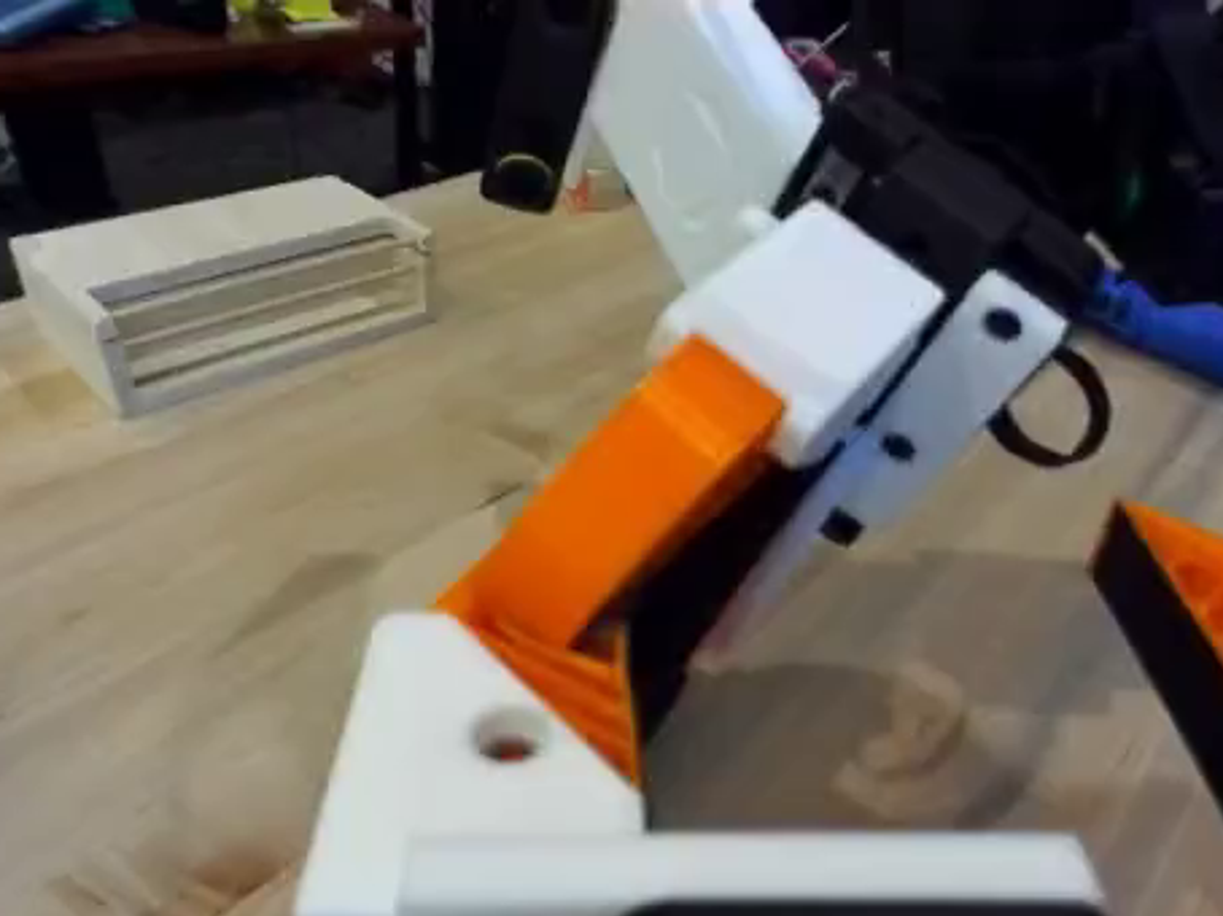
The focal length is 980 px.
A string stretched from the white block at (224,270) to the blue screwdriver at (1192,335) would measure 560 mm.
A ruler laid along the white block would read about 197 mm.
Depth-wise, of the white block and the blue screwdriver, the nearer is the white block.
